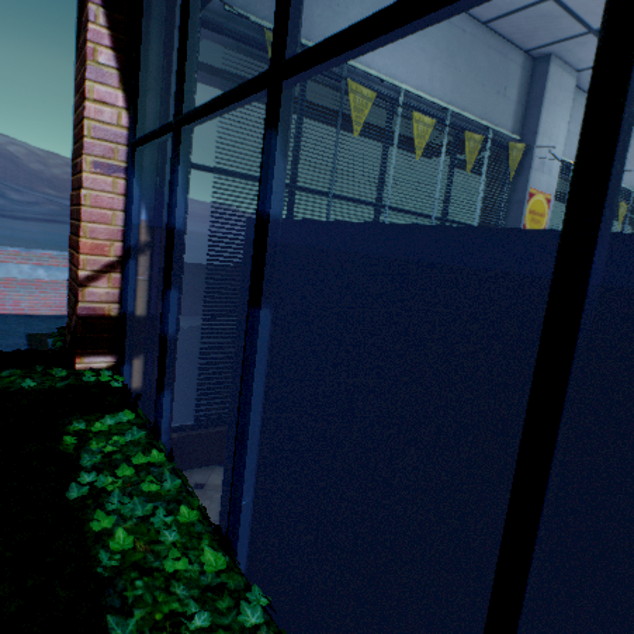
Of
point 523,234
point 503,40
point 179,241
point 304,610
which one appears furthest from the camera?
point 503,40

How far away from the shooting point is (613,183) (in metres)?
0.64

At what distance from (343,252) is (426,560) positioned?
117 cm

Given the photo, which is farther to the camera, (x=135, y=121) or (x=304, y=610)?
(x=135, y=121)

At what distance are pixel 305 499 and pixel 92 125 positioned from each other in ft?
9.17

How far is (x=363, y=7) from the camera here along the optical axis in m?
4.33

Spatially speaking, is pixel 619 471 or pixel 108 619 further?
pixel 108 619

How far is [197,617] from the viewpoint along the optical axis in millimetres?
1306

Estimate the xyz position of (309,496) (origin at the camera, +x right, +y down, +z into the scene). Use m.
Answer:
(-0.02, 0.82, 2.05)

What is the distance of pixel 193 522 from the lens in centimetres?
176

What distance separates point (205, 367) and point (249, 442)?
98.5 inches

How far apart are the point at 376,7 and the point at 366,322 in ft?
13.4

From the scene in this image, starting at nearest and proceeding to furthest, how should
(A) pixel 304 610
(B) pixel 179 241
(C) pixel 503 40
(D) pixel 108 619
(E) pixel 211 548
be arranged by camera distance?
(D) pixel 108 619
(E) pixel 211 548
(A) pixel 304 610
(B) pixel 179 241
(C) pixel 503 40

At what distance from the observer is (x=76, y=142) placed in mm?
3514

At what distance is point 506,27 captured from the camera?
5148 mm

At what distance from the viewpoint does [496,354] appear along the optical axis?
1234mm

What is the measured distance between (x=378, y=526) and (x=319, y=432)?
49 centimetres

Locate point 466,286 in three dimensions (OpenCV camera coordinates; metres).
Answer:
(0.46, -0.09, 1.33)

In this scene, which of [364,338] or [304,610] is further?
[304,610]

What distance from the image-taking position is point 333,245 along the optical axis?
6.31ft

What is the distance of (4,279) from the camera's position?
10407 millimetres

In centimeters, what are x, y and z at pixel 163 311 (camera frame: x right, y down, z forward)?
(-82, -3, 254)

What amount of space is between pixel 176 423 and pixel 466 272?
147 inches
